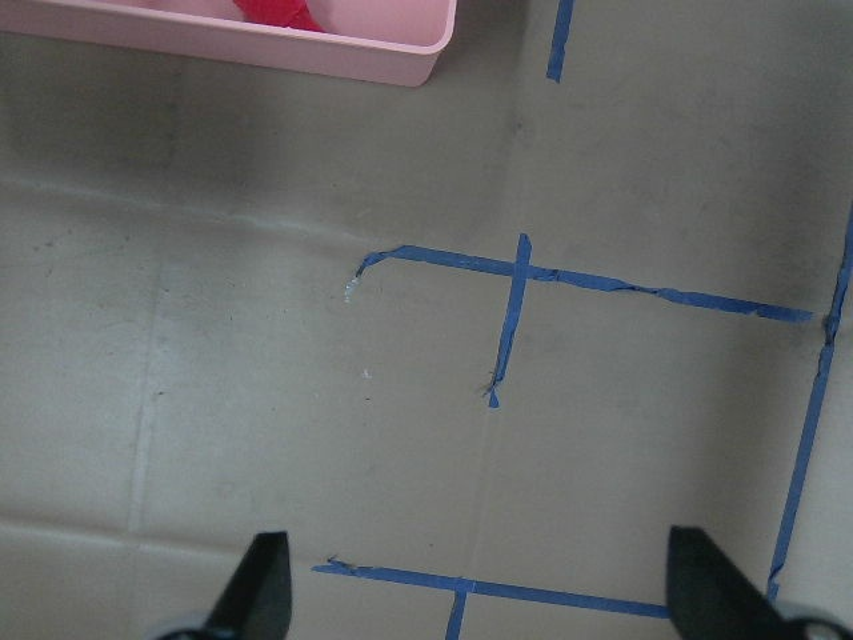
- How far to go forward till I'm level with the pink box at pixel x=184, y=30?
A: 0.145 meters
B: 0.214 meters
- B
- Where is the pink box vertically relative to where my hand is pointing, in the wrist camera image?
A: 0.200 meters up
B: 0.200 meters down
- A
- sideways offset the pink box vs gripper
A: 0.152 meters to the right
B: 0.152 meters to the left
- B
